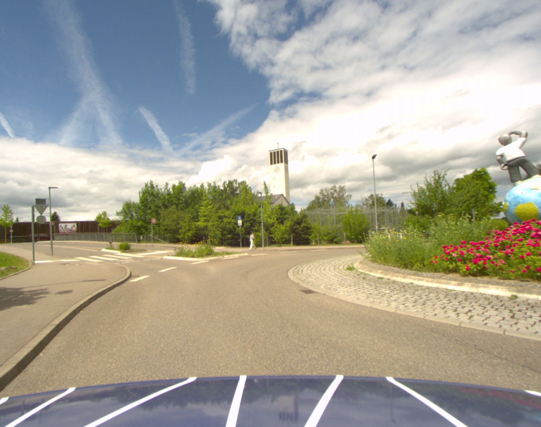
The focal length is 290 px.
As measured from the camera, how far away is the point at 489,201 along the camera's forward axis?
33.6 m

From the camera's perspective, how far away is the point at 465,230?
968 centimetres

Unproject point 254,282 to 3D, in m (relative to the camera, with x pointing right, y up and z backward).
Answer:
(-0.61, -2.32, -9.39)

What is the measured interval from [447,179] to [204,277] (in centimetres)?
2465

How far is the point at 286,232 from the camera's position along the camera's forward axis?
93.5 ft

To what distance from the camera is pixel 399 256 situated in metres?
9.15

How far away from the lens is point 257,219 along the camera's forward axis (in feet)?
95.2

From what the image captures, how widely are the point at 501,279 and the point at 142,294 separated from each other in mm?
9241

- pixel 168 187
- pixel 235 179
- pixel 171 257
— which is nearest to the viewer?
pixel 171 257

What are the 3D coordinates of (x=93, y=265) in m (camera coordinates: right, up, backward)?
(-10.36, -2.98, -15.39)

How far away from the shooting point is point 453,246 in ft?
30.3

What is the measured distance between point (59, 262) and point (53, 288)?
10264mm

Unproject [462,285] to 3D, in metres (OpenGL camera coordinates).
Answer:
(4.46, -1.73, -7.16)

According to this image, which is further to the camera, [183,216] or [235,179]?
[235,179]

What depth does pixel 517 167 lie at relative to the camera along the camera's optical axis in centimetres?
1078

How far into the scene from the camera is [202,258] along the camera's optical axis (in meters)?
17.7

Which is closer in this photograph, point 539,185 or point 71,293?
point 71,293

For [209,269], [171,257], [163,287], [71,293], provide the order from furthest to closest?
[171,257], [209,269], [163,287], [71,293]

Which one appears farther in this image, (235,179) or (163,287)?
(235,179)

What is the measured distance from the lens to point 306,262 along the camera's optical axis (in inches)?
592

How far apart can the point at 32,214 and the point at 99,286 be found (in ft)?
30.7

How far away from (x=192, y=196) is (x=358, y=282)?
1399 inches

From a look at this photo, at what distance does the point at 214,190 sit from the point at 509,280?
125 feet
